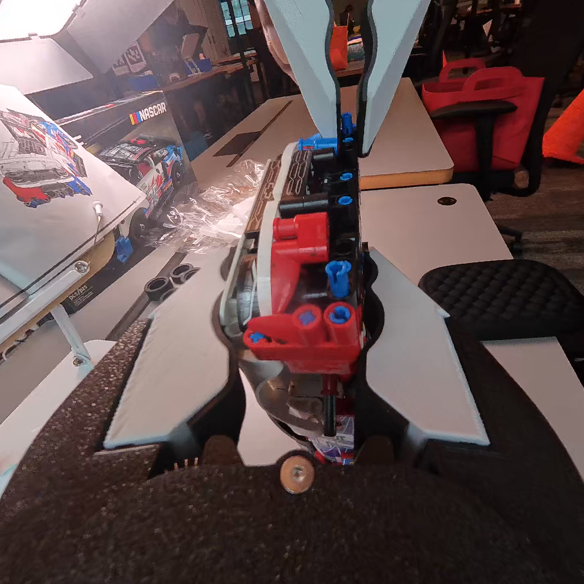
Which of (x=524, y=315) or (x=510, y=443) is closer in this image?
(x=510, y=443)

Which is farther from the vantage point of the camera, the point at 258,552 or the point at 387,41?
the point at 387,41

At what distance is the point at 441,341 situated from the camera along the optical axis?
3.24 inches

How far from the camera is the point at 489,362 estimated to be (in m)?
0.076

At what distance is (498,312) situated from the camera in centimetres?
34.7

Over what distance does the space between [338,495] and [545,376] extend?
365mm

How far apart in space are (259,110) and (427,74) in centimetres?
187.8

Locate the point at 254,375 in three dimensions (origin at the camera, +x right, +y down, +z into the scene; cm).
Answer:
(-1.2, 2.9, 10.8)

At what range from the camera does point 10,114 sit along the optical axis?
0.346 metres

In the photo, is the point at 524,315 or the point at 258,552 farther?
the point at 524,315

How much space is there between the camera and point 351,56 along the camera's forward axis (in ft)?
8.608

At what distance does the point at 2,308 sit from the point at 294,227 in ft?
0.998

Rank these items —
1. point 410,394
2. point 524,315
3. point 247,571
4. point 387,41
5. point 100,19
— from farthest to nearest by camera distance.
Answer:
point 100,19 → point 524,315 → point 387,41 → point 410,394 → point 247,571

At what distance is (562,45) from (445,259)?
3.181ft

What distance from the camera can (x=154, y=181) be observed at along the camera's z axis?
2.069 feet

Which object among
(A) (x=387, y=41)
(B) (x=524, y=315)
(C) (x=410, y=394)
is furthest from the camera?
(B) (x=524, y=315)

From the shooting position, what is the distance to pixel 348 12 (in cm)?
375.3

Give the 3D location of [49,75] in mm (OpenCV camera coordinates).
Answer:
(-379, -344, 486)

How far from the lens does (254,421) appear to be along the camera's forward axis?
0.338 meters

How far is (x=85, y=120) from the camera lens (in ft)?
1.641

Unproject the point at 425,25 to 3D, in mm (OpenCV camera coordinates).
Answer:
(1431, -2827, 2996)

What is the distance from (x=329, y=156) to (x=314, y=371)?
0.271 ft

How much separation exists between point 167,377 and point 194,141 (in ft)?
11.983
